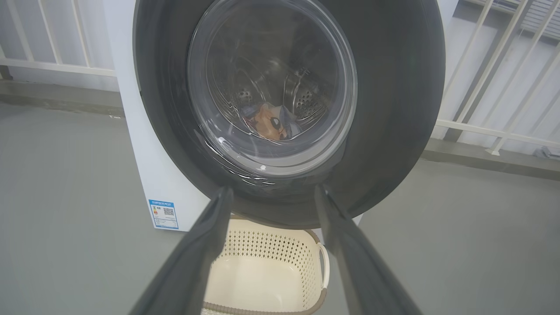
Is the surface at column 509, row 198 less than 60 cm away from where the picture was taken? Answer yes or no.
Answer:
no
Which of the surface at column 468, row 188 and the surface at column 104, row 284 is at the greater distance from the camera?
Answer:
the surface at column 468, row 188
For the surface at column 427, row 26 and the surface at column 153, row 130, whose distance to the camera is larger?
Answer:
the surface at column 153, row 130
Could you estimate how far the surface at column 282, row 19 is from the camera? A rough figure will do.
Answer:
roughly 35 cm
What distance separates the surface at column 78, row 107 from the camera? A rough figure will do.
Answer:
roughly 98 cm
